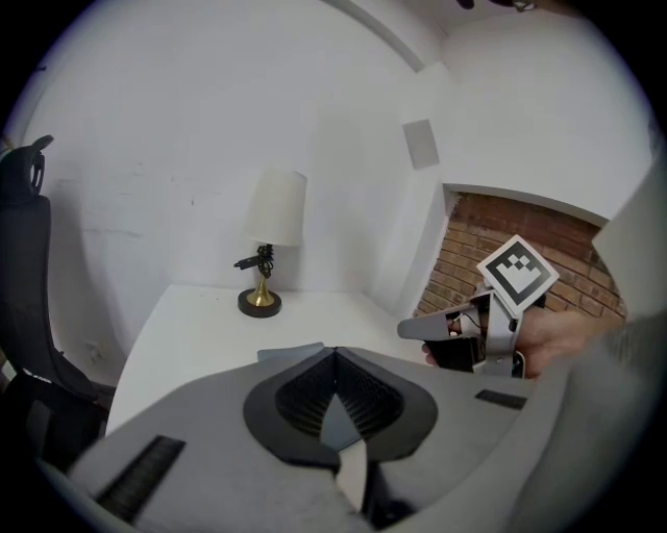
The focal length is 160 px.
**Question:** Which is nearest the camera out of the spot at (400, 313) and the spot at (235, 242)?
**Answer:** spot at (235, 242)

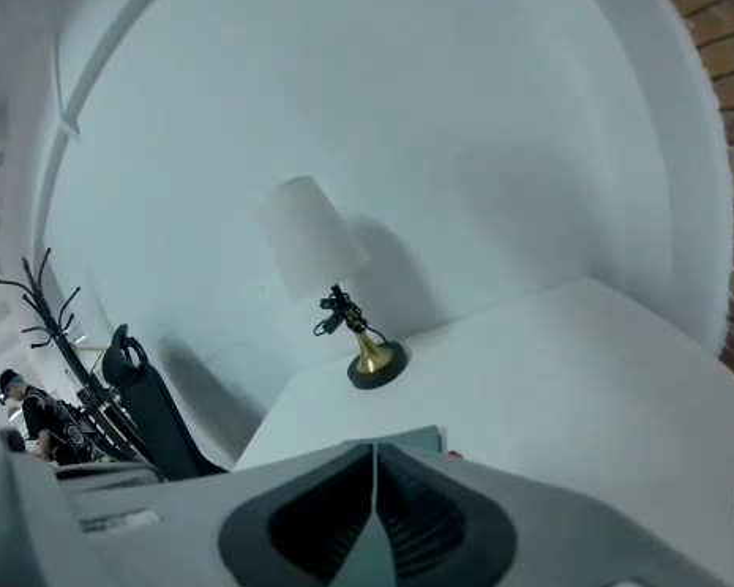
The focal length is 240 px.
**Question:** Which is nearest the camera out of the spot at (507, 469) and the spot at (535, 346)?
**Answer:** spot at (507, 469)

